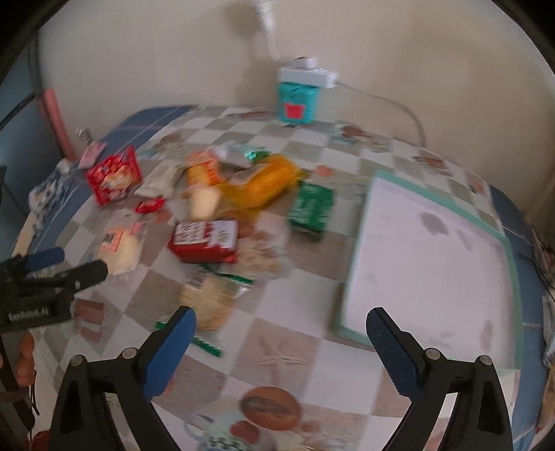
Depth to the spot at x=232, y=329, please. The spot at x=232, y=329 is at a depth of 16.8 centimetres.
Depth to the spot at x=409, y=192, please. The spot at x=409, y=192 is at a depth of 27.3 centimetres.
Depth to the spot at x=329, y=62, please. The spot at x=329, y=62 is at a depth of 35.8 centimetres.
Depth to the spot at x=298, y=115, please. The spot at x=298, y=115 is at a depth of 41.3 centimetres.
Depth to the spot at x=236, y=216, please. The spot at x=236, y=216 is at a depth of 25.2 centimetres.
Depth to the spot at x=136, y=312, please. The spot at x=136, y=312 is at a depth of 17.0 centimetres.
